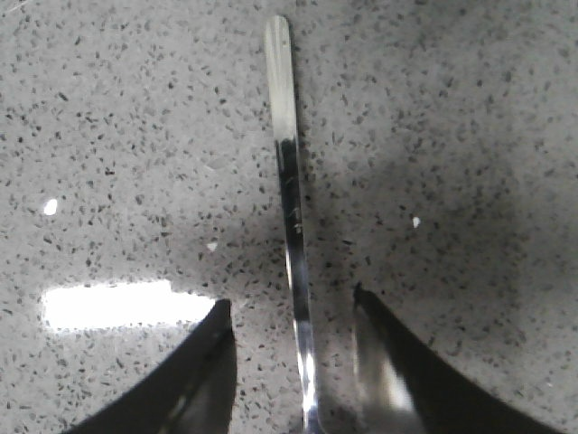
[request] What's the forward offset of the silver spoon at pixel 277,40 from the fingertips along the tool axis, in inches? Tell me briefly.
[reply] Approximately 2.5 in.
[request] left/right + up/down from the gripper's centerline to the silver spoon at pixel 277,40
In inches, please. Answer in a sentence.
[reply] I'd say 0.2 in to the left and 2.8 in up.
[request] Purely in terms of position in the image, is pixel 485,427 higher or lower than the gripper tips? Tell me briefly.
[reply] In the image, pixel 485,427 appears lower than the gripper tips.
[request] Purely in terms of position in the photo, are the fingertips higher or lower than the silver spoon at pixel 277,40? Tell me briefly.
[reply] The fingertips are lower in the photo.
